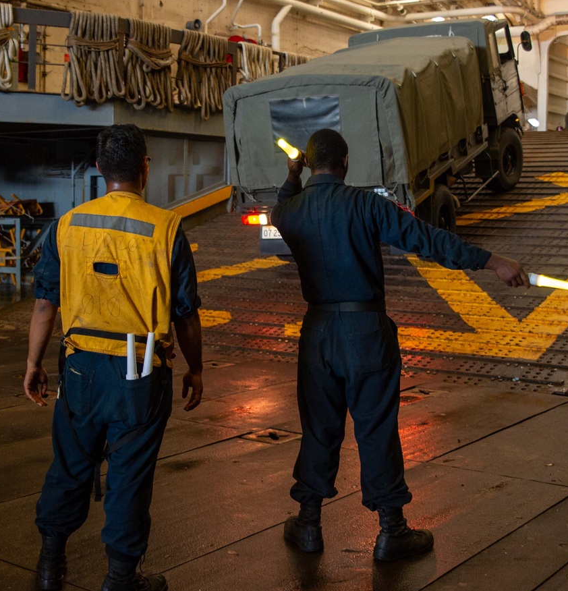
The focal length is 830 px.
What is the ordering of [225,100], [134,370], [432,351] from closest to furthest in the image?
[134,370]
[432,351]
[225,100]

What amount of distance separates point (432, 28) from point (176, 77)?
190 inches

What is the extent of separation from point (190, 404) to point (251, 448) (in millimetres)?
1988

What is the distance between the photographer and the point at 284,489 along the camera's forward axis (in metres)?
4.59

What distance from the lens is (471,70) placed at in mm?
11250

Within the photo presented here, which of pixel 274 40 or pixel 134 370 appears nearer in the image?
pixel 134 370

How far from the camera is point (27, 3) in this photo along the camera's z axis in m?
16.2

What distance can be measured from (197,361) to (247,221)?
6727 mm

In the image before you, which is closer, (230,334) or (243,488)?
(243,488)

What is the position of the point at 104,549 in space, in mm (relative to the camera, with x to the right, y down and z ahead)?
(-792, 1123, 3723)

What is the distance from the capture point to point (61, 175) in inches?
653

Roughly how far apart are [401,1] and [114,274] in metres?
24.1

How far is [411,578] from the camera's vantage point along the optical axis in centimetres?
342

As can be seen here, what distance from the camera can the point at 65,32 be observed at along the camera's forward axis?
57.4ft

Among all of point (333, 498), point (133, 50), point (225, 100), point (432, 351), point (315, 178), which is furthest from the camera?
point (133, 50)

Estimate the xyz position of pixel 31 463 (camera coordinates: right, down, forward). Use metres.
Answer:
(-1.53, 1.02, 5.10)

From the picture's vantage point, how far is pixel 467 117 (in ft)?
36.1

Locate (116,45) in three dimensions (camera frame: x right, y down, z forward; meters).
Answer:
(-2.71, -4.05, 13.50)

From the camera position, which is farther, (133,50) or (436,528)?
(133,50)

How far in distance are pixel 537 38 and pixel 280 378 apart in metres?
20.5

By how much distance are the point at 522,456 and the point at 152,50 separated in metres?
10.8

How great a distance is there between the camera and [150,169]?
49.7 feet

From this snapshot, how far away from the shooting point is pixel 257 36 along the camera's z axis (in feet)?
70.4
